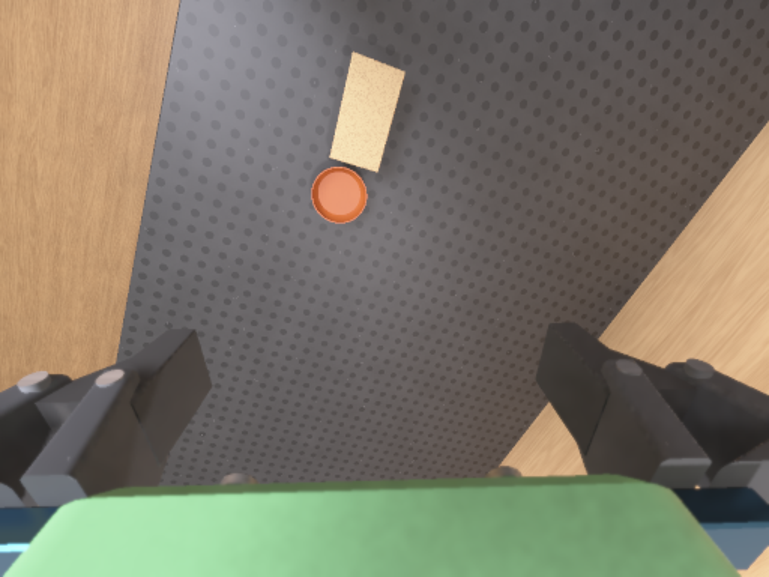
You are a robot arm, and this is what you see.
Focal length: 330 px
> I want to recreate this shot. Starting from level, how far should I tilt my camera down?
approx. 64 degrees
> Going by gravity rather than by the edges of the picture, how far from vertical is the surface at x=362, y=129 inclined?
approx. 90 degrees
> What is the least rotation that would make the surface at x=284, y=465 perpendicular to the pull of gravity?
approx. 0 degrees
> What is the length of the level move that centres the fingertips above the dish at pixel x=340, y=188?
approx. 1.3 cm
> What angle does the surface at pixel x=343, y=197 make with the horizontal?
approx. 0 degrees
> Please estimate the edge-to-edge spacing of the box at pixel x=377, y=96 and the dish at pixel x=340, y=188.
approx. 0.7 cm
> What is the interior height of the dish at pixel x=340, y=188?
approx. 1.5 cm
